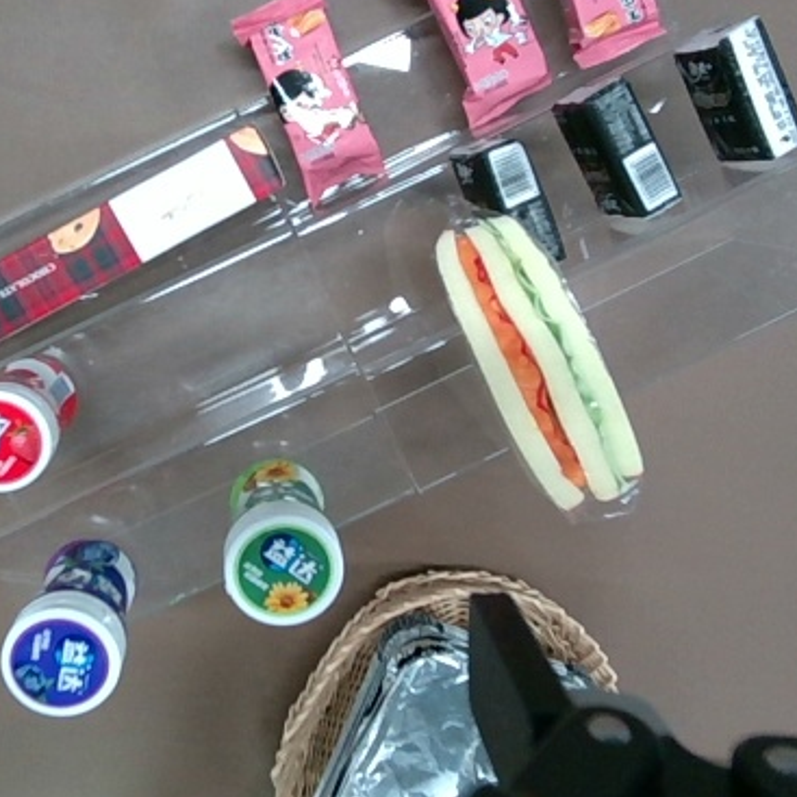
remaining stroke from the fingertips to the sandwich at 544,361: 23.0 cm
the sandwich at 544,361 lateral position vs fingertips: Right: 12.8 cm
